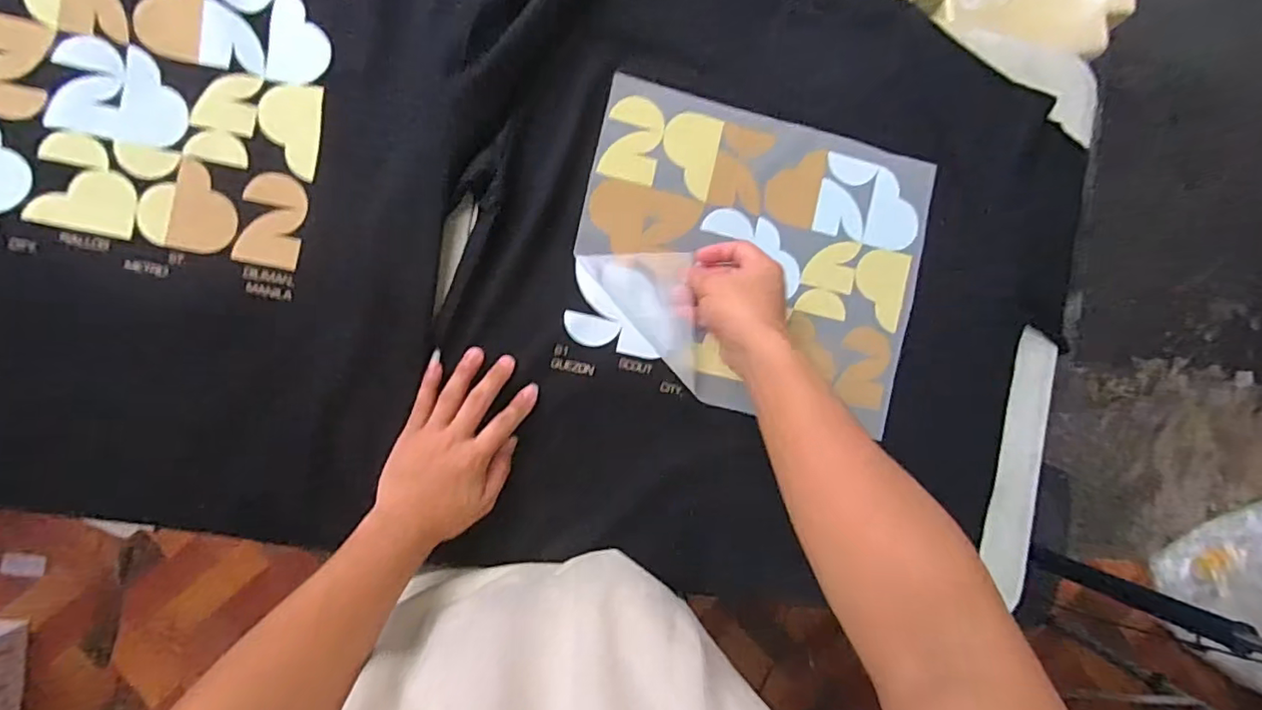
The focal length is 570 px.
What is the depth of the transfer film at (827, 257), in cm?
54.4
